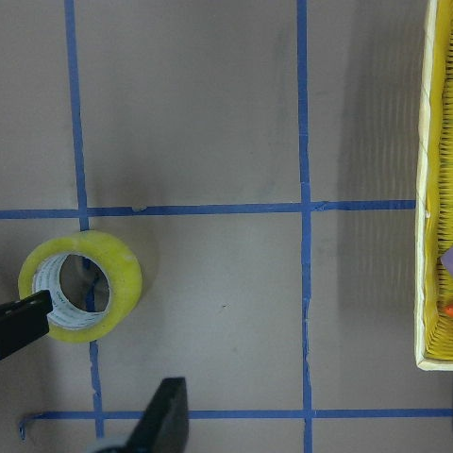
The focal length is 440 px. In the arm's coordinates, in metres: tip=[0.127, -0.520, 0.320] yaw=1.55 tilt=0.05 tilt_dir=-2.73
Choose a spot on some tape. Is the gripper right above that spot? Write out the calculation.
Tape: at (74, 325)
Where the gripper would land: (304, 263)
Gap right in the image ~ -0.243 m
Gap up in the image ~ -0.057 m
Image right, in the arm's axes = (cos(yaw), sin(yaw)) = (cos(1.55), sin(1.55)) = (0.021, 1.000)
Image up, in the arm's axes = (-sin(yaw), cos(yaw)) = (-1.000, 0.021)
Move = gap right * image right + gap up * image up = -0.243 * (0.021, 1.000) + (-0.057) * (-1.000, 0.021) = (0.052, -0.244) m
Goal = tip + move = (0.127, -0.520) + (0.052, -0.244) = (0.179, -0.764) m
Distance to move = sqrt(0.052**2 + (-0.244)**2) = 0.249 m
Lined up (within 0.02 m)? 0.249 >= 0.02, so no
